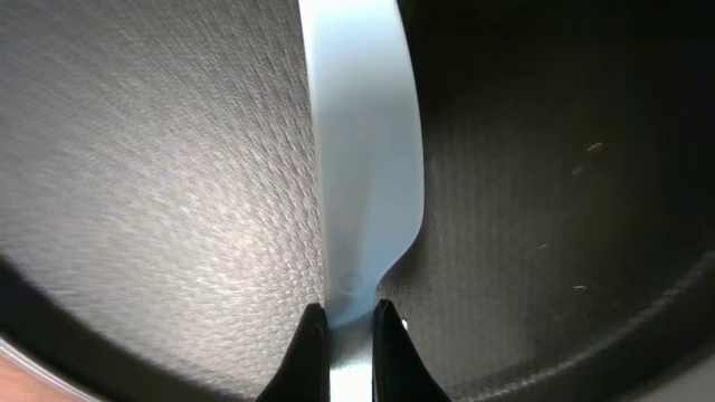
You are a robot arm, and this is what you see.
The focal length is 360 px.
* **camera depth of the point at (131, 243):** 14.9 cm
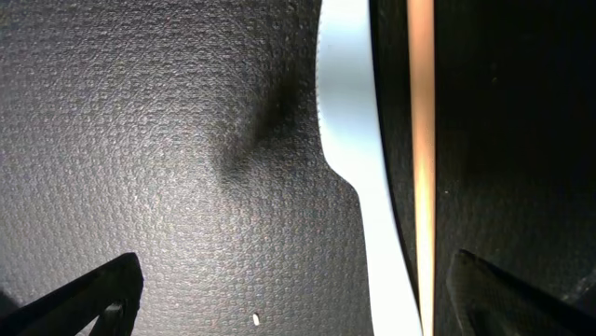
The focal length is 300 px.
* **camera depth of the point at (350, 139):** 11.9 cm
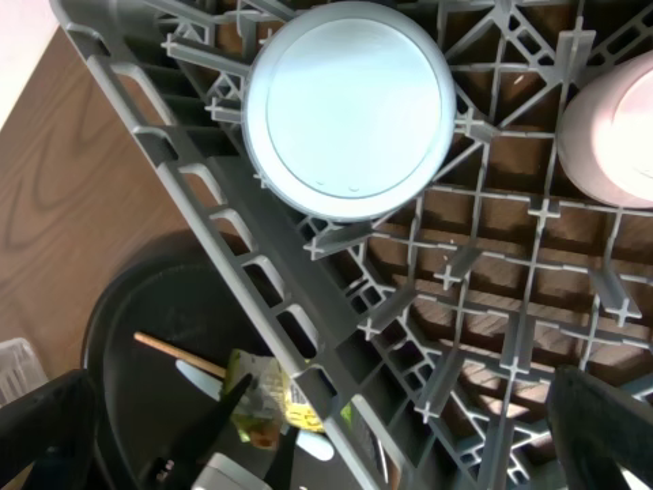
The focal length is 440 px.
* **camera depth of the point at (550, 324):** 27.6 cm
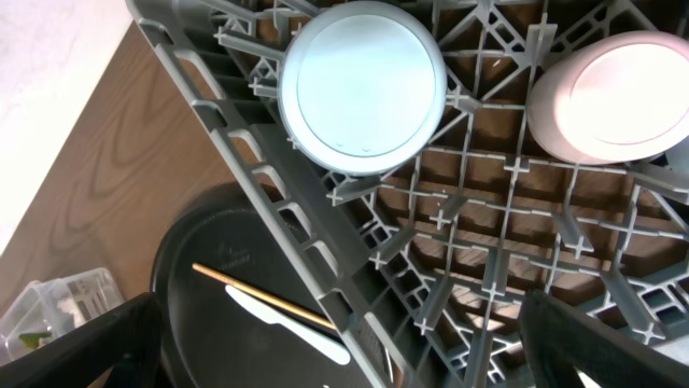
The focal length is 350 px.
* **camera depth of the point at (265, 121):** 34.4 cm
